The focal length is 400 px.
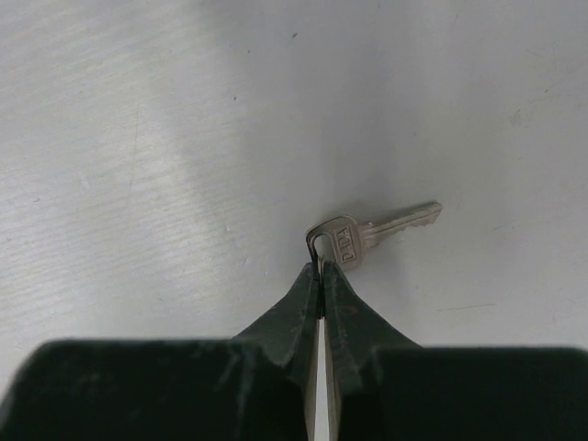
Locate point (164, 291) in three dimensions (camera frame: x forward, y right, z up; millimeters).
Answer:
(162, -51, -28)

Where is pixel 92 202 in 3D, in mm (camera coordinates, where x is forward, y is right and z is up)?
(151, -73, 7)

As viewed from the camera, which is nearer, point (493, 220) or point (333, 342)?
point (333, 342)

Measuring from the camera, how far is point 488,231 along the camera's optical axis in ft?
0.50

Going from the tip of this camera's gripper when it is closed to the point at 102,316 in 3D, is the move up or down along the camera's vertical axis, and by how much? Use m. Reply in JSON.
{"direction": "down", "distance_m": 0.020}

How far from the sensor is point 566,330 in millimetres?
167

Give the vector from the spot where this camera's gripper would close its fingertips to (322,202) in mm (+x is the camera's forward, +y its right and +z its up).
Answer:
(1, 0, 26)

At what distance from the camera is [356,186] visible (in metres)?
0.15

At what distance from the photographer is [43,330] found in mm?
169

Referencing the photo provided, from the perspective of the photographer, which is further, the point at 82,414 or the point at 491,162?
the point at 491,162

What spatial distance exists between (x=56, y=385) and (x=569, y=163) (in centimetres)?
17.1

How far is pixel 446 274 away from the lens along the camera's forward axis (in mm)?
159

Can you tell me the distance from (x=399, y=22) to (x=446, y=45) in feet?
0.06

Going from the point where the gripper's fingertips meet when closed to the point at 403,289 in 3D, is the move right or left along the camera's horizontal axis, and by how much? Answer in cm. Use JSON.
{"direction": "right", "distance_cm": 3.5}

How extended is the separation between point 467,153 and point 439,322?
7.3 centimetres

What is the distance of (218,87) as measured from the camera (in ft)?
0.45

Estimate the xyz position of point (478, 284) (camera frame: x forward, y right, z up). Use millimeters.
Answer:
(160, 78, -27)

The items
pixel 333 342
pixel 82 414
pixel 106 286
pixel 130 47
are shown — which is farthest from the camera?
pixel 106 286

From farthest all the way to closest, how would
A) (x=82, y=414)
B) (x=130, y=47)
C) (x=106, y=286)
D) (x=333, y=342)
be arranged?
(x=106, y=286) → (x=130, y=47) → (x=333, y=342) → (x=82, y=414)

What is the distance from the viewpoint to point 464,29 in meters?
0.13

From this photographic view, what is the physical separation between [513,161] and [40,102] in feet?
0.56

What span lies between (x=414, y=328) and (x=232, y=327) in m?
0.08

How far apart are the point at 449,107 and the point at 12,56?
0.15 metres

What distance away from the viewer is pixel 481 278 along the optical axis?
160 millimetres

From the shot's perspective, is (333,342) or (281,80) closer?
(333,342)

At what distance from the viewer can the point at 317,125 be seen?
0.14 metres

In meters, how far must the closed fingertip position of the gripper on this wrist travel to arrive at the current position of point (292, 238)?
0.02
